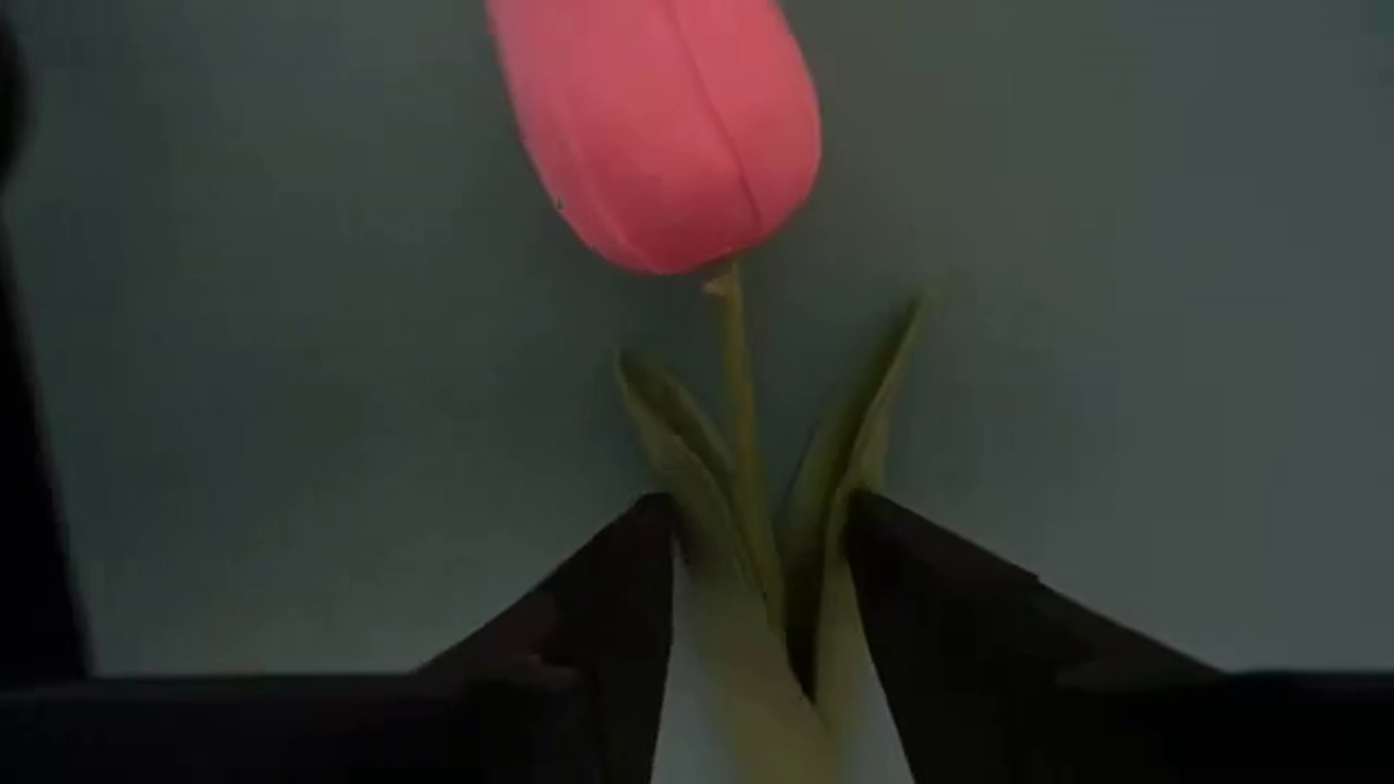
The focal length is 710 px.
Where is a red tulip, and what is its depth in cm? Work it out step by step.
Position in the image: (658, 118)
Edge pixels: (519, 137), (820, 137)
Apparent size = 820 − 519 = 301 px
Physical size ≈ 3.2 cm
Distance from the camera = focal length × physical size ÷ apparent size = 710 × 3.2 ÷ 301 = 7.5 cm
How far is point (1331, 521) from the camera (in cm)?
11.9
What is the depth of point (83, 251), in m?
0.100
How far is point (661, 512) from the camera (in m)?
0.094
